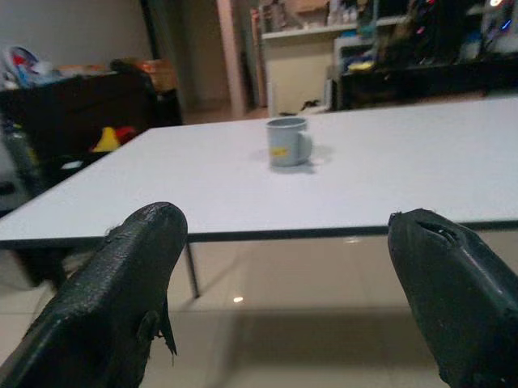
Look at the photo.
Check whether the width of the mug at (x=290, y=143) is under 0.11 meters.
yes
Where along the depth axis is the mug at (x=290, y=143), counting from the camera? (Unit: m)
0.593 meters
